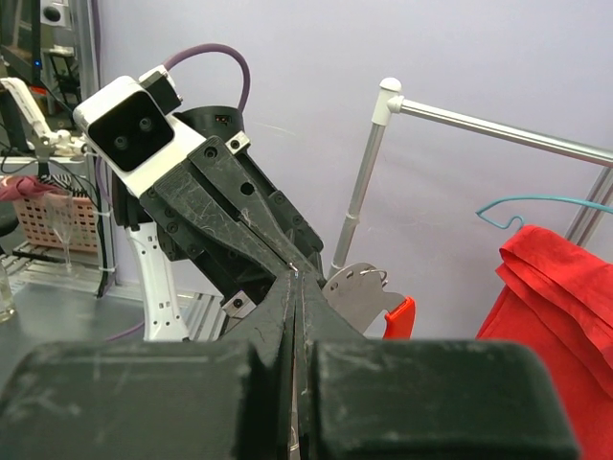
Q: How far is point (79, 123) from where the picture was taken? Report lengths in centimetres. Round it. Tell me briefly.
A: The camera sees point (79, 123) at a depth of 21cm.
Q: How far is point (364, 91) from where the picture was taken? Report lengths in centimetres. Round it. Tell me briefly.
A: The camera sees point (364, 91) at a depth of 71cm.
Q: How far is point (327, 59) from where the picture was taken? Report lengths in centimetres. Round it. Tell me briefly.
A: The camera sees point (327, 59) at a depth of 69cm.
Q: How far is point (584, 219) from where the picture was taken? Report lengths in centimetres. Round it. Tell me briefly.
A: The camera sees point (584, 219) at a depth of 77cm.
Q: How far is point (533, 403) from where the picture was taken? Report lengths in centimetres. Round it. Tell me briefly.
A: The camera sees point (533, 403) at a depth of 3cm.
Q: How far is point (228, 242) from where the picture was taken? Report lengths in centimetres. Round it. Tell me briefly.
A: The camera sees point (228, 242) at a depth of 20cm.
